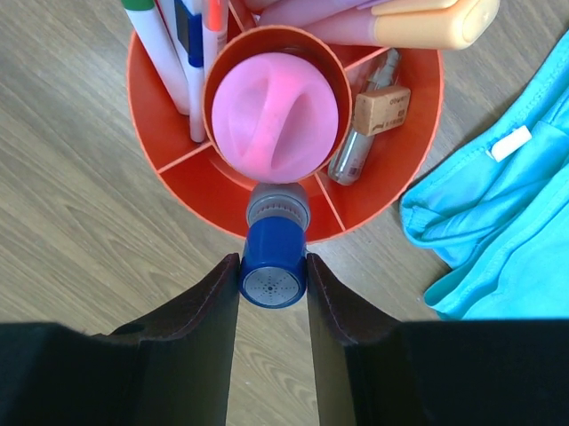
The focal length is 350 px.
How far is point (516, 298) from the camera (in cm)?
28.3
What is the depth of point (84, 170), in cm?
28.6
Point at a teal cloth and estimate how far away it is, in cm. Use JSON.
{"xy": [492, 216], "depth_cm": 26.1}
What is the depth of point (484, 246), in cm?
26.5
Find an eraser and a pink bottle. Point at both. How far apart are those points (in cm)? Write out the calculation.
Eraser: pixel (380, 110), depth ≈ 19.2 cm
Pink bottle: pixel (276, 106), depth ≈ 10.2 cm
Gap across the image ≈ 6.0 cm
Depth gap = 19.2 − 10.2 = 9.0 cm
Distance = √(gap across the image² + depth gap²) = √(6.0² + 9.0²) = 10.8 cm
